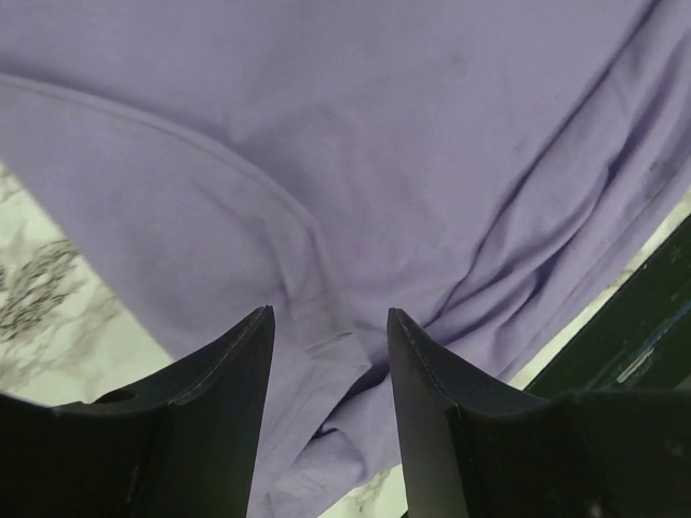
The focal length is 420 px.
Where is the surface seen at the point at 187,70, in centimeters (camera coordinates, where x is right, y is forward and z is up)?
(-6.8, 17.7, 8.2)

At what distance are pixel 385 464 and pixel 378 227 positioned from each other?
6.91 inches

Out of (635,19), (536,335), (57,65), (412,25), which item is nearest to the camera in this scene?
(57,65)

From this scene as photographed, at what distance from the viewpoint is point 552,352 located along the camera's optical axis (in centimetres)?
29.9

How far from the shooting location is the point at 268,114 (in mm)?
191

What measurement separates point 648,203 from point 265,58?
240 mm

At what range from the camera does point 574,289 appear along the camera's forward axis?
25.6cm

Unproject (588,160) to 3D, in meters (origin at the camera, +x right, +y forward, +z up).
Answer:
(0.136, 0.237, 0.059)

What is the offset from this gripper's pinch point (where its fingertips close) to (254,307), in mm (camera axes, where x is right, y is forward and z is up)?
(-45, 83, -5)

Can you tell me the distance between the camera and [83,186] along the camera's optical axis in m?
0.19

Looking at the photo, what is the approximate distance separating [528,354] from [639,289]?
0.336ft

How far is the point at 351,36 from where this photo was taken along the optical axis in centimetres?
18.5

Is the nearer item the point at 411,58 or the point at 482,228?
the point at 411,58

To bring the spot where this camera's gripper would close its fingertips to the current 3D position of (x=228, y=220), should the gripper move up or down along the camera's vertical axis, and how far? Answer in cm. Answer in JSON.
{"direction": "up", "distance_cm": 4.0}

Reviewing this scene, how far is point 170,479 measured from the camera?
0.07 metres

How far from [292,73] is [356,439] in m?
0.23

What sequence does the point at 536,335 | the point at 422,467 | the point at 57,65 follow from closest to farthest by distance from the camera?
1. the point at 422,467
2. the point at 57,65
3. the point at 536,335

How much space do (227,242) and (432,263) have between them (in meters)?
0.12

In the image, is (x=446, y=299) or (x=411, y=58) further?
(x=446, y=299)

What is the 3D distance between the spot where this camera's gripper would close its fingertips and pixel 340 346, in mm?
111

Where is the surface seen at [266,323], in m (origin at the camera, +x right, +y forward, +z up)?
(-0.026, 0.134, -0.019)

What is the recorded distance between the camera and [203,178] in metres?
0.20

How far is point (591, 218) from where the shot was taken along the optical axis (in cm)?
25.1

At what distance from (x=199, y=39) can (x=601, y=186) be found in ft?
0.75

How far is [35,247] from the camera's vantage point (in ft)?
0.64

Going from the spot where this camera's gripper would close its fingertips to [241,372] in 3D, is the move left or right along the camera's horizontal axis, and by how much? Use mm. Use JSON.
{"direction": "left", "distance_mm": 20}

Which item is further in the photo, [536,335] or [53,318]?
[536,335]
